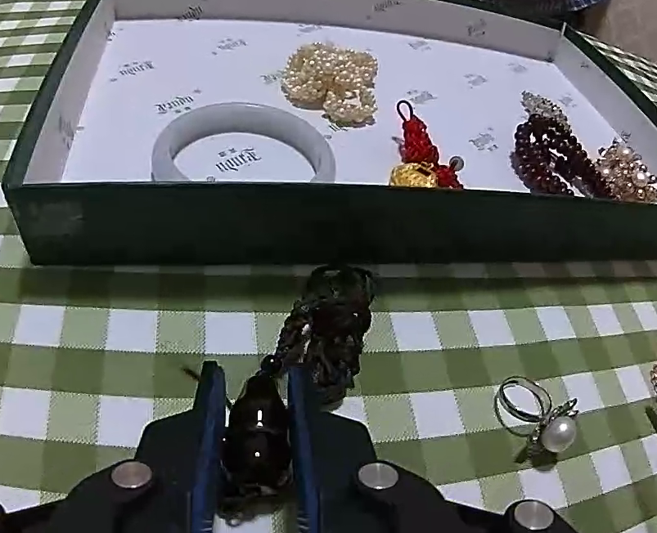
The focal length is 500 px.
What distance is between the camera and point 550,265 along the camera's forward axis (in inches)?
7.62

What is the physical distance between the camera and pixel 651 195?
0.224 meters

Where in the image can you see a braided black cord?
[334,329]

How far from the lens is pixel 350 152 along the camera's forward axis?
212 millimetres

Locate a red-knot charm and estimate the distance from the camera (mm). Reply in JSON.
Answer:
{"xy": [422, 154], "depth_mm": 205}

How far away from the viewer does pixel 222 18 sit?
0.934 ft

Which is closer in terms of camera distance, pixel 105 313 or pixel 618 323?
pixel 105 313

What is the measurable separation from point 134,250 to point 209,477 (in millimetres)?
87

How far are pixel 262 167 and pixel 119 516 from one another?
15.0 centimetres

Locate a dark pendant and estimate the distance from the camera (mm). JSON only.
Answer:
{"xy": [256, 433], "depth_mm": 106}

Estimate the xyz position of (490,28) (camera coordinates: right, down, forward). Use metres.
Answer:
(0.123, -0.171, 0.326)

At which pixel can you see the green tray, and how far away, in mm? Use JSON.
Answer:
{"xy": [340, 229], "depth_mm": 154}

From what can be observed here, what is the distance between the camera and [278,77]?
0.244m

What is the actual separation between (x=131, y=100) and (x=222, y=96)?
0.141 ft

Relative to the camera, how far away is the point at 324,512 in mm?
74

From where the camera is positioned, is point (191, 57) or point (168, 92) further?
point (191, 57)

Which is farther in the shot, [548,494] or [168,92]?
[168,92]

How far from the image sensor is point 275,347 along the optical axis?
144 mm

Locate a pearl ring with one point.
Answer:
(538,417)

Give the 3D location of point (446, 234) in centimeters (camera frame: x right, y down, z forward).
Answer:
(4.0, -1.1, 16.6)

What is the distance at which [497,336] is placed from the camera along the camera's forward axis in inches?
6.44

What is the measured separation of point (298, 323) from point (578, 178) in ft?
0.590

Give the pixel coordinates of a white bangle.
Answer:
[242,145]
